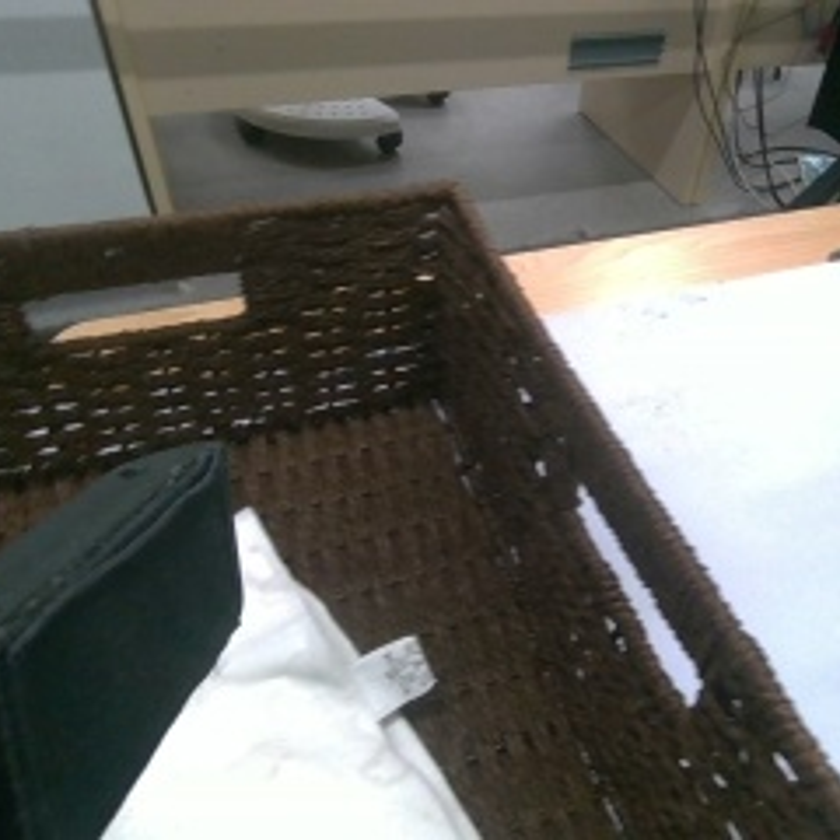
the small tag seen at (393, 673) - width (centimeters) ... 2.4
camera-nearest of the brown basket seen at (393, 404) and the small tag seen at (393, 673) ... small tag
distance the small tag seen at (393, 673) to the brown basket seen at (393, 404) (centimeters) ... 15.4
